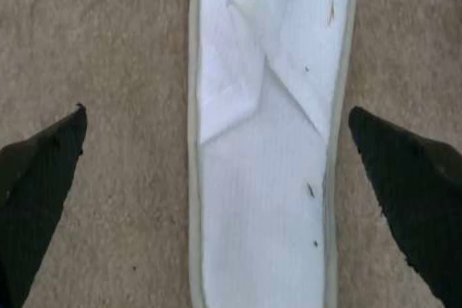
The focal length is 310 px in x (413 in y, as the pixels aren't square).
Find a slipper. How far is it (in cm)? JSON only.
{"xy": [271, 101], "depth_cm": 17.6}
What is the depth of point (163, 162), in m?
0.191
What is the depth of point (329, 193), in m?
0.185
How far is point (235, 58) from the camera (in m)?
0.177
